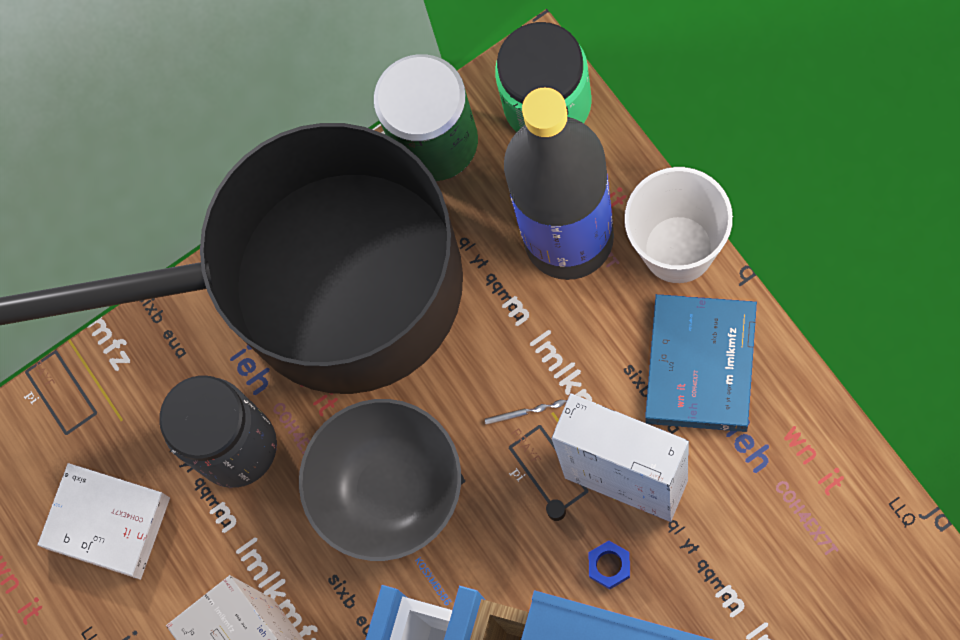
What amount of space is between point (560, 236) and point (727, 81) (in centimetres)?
111.8

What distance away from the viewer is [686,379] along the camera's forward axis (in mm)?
1551

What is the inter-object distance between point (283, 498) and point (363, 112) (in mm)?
1033

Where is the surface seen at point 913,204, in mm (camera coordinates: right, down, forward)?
(557, -148, 2479)

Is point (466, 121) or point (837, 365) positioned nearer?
point (466, 121)

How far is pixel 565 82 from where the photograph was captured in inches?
61.07

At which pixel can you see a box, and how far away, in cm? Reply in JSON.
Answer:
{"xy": [621, 457], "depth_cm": 139.1}

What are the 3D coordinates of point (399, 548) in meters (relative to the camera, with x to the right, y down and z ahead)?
(-0.064, 0.182, 1.539)

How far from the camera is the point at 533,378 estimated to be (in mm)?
1590

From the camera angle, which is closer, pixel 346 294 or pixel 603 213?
pixel 603 213

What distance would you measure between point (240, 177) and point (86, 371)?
224mm

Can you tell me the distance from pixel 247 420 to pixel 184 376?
147 mm

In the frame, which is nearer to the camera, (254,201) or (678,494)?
(678,494)

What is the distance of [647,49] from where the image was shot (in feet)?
8.428

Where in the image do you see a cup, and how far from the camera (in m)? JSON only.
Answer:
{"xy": [678, 222], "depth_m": 1.607}

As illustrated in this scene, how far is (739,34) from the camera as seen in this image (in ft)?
8.402

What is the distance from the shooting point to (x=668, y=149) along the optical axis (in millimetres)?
2531

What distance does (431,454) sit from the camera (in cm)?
156.8

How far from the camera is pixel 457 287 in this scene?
158.0 cm
